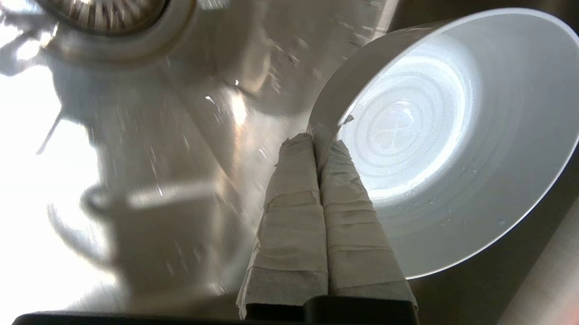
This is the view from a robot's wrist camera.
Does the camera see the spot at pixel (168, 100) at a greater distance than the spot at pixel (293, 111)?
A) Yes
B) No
B
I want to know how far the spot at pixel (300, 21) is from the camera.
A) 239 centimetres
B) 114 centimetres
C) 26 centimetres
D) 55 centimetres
C
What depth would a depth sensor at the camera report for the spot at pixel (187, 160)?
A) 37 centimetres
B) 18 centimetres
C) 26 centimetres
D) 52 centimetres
C
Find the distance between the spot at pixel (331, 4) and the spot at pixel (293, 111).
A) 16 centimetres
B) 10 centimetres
B
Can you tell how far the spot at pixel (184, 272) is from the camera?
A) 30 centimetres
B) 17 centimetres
A
